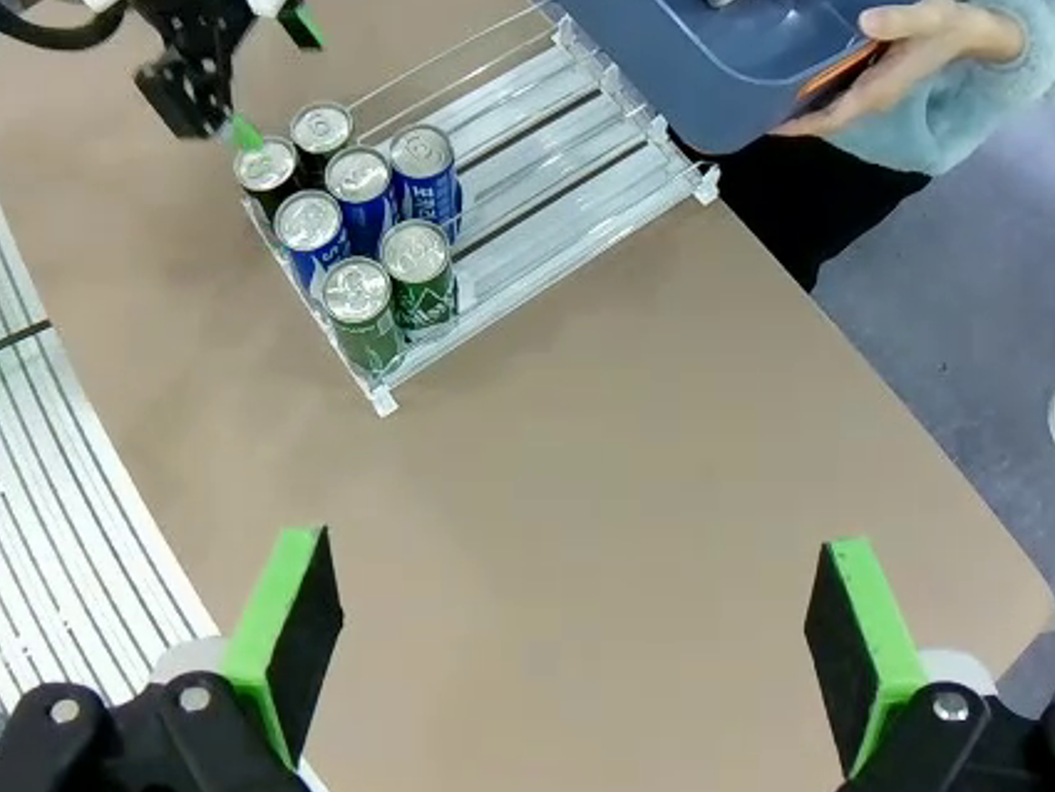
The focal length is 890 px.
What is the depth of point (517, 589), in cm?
69.5
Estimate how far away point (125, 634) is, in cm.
77.6
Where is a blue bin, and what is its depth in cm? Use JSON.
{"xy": [646, 23], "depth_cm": 59.9}
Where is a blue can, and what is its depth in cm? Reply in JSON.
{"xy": [358, 172], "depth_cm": 67.4}
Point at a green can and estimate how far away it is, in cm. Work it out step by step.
Pixel: (353, 296)
Edge pixels: (331, 323), (391, 310)
Span in the image = sqrt((391 - 331)**2 + (323 - 310)**2) = 61 px
True span ~ 4.5 cm
Depth = focal length * true span / span in the image = 890 * 4.5 / 61 = 65.7 cm
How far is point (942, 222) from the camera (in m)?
1.91
